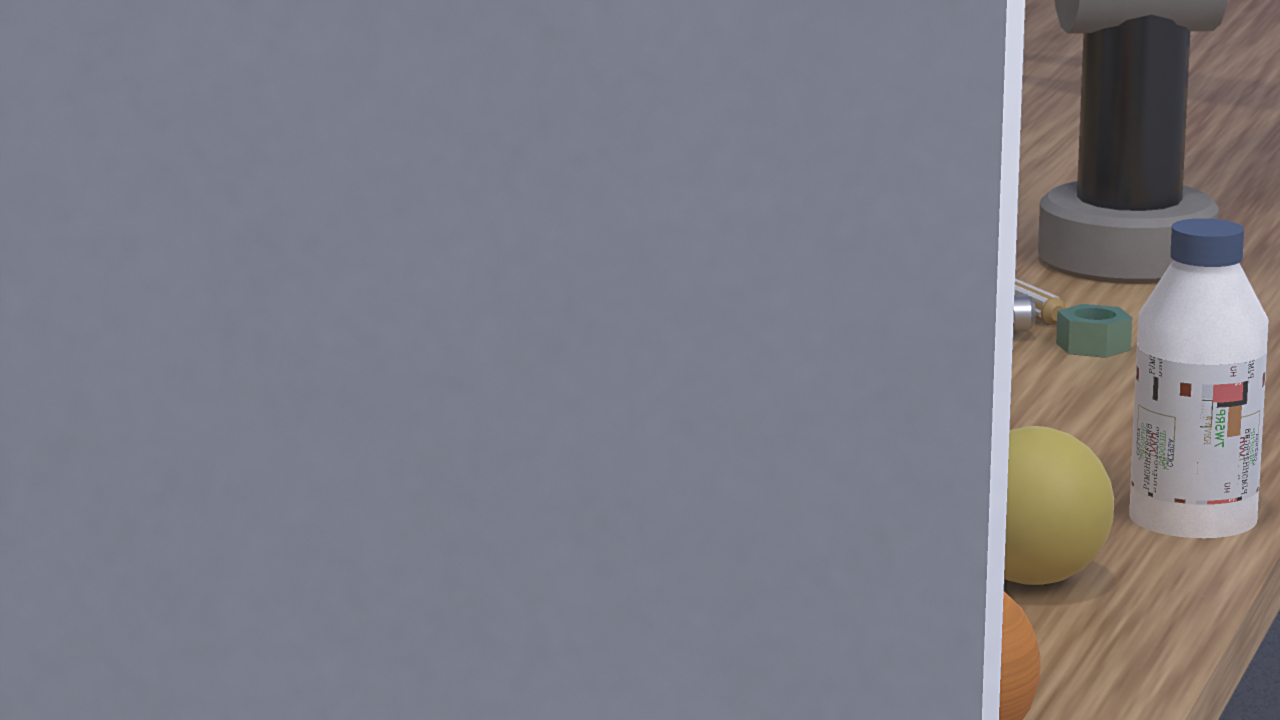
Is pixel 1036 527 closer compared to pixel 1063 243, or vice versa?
pixel 1036 527

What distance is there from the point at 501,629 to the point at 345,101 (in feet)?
0.522

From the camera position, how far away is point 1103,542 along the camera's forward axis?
155.6cm

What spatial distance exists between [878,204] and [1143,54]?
0.968 m

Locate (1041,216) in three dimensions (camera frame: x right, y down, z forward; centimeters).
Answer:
(21.1, -7.5, 203.3)

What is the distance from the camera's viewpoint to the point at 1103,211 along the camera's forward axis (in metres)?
2.009

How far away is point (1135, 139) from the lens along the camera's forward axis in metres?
1.999

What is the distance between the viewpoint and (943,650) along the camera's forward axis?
1.074 m

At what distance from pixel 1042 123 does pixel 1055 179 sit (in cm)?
13.9

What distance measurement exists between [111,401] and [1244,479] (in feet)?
2.084

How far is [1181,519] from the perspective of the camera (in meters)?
1.626

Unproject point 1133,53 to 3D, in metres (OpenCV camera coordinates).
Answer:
(0.253, -0.157, 1.987)

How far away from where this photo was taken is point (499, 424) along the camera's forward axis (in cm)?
110.1

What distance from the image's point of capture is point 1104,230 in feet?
6.550

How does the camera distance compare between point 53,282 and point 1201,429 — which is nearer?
point 53,282

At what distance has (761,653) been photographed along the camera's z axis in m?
1.093

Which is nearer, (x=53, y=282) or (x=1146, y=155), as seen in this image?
(x=53, y=282)
